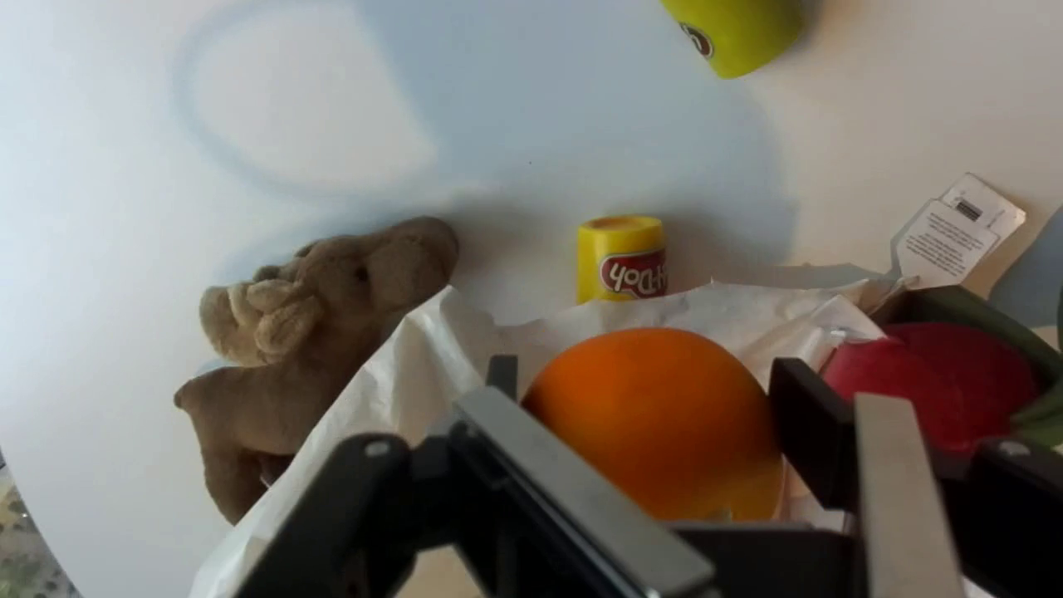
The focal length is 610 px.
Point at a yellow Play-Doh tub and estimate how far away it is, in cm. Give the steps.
Position in the image: (623, 259)
Opposite edges: (576, 261), (666, 255)
Apparent size = √((666 - 576)² + (261 - 255)²) = 90 px
Physical size ≈ 3.9 cm
Distance = focal length · physical size / apparent size = 610 · 3.9 / 90 = 26.4 cm
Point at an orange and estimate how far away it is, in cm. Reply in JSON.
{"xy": [656, 415], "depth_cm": 13.6}
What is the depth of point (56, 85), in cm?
28.5
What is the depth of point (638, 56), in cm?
25.8
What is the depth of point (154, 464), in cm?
38.7
